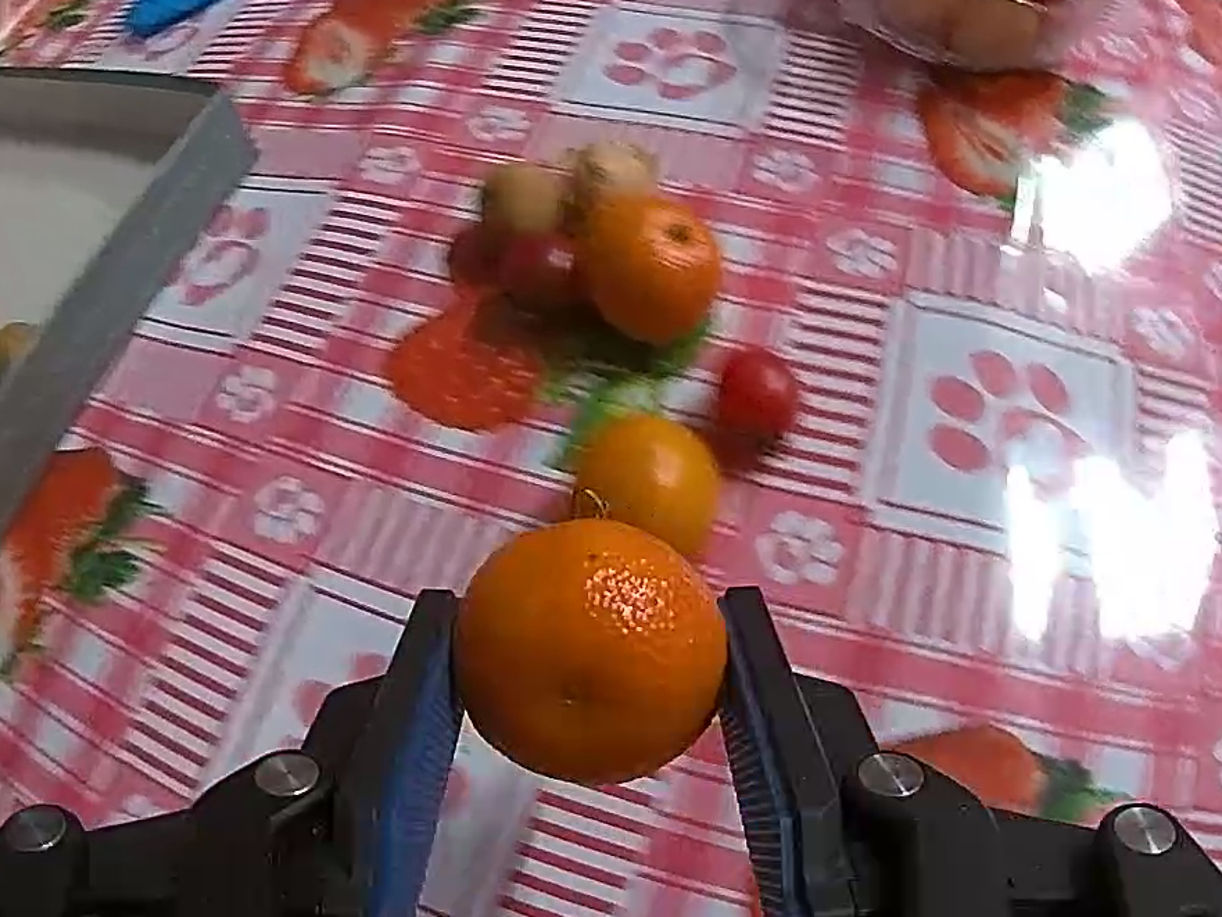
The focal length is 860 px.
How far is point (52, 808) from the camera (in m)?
0.07
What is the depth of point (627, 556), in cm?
10.3
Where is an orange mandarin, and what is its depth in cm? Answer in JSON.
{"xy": [590, 665], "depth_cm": 9.5}
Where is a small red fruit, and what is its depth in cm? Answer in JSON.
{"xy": [756, 391], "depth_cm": 19.7}
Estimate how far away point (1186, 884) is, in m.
0.06
